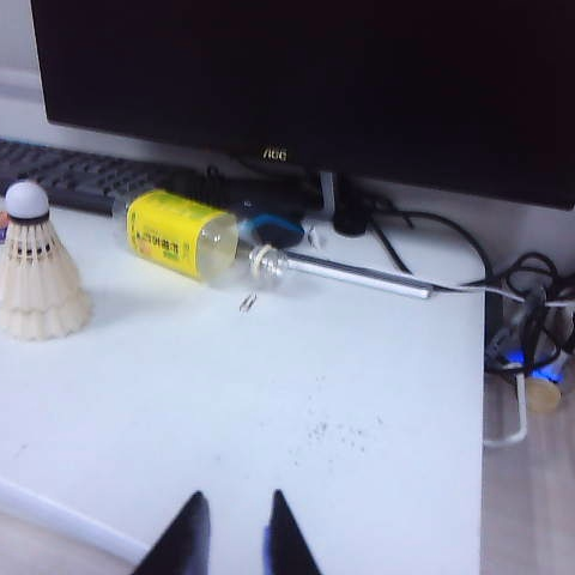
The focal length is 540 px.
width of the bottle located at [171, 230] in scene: 6.4 cm.
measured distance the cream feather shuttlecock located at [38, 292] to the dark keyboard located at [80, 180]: 26.6 cm.
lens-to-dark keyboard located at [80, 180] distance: 61.8 cm.
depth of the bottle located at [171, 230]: 47.6 cm.
